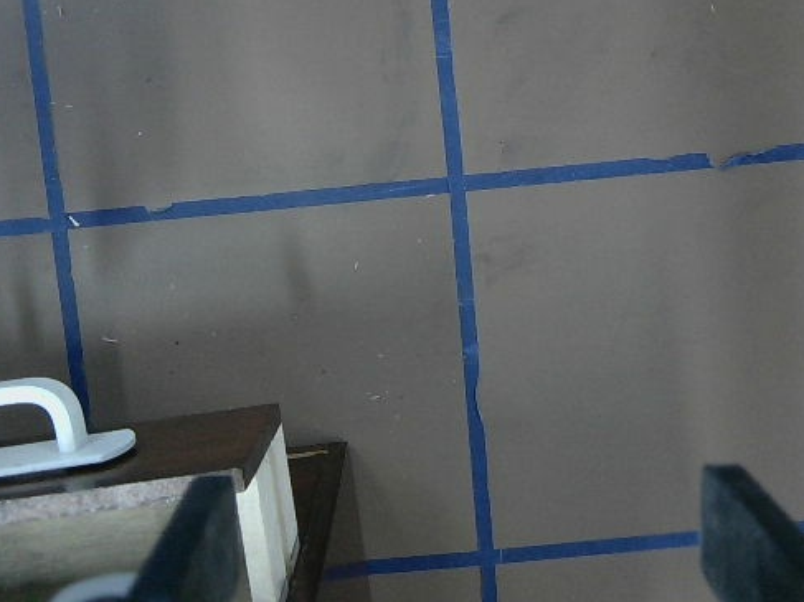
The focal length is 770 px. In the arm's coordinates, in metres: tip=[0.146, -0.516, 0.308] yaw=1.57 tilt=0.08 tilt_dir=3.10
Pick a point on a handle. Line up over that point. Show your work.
Handle: pixel (42, 391)
Where the gripper would land: (429, 288)
Gap right in the image ≈ -0.182 m
Gap up in the image ≈ -0.027 m
Image right, in the arm's axes = (cos(yaw), sin(yaw)) = (cos(1.57), sin(1.57)) = (0.001, 1.000)
Image up, in the arm's axes = (-sin(yaw), cos(yaw)) = (-1.000, 0.001)
Move = gap right × image right + gap up × image up = -0.182 × (0.001, 1.000) + (-0.027) × (-1.000, 0.001) = (0.027, -0.182) m
New position = tip + move = (0.146, -0.516) + (0.027, -0.182) = (0.173, -0.698) m
Distance to move = √(0.027² + (-0.182)²) = 0.184 m
Lined up before the move (within 0.02 m)? 0.184 ≥ 0.02, so no
